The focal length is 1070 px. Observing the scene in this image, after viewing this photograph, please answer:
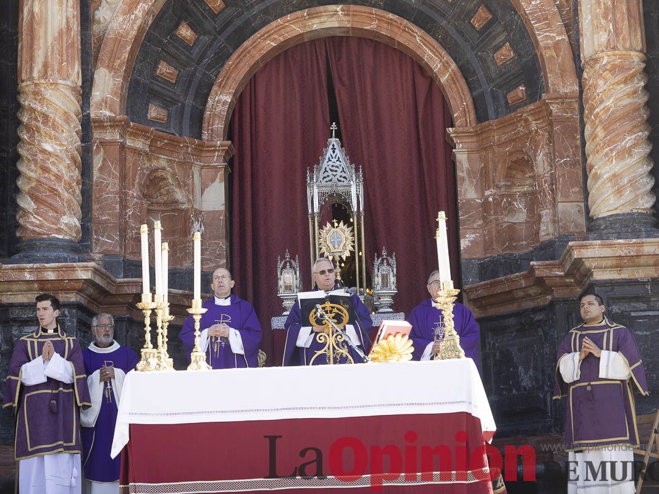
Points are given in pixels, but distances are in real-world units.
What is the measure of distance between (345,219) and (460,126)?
1.65 meters

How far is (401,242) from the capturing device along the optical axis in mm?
11946

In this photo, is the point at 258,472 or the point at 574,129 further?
the point at 574,129

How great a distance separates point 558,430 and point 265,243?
12.9ft

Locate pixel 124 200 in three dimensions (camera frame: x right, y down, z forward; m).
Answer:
(-2.13, -0.48, 11.09)

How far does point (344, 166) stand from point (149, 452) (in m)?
5.49

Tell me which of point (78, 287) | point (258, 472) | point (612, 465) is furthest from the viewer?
point (78, 287)

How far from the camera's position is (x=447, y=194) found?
12.1 m

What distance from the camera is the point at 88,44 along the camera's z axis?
36.4 feet

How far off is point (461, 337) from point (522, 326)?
7.40 ft

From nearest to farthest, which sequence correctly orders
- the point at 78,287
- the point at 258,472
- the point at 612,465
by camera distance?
the point at 258,472
the point at 612,465
the point at 78,287

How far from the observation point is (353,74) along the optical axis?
1248cm

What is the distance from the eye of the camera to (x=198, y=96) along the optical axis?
474 inches

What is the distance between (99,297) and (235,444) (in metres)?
4.52

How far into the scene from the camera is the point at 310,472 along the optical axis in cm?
616

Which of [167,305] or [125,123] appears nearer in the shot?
[167,305]

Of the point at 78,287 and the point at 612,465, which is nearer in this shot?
the point at 612,465

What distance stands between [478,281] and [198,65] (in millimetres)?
3970

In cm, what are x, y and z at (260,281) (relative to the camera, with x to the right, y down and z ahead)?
(-77, 39, 1195)

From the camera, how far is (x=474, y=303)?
441 inches

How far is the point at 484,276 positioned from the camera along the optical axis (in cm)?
1134

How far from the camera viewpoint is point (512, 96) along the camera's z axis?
1145 centimetres

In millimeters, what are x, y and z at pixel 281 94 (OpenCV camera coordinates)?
(-562, -1782, 12422)
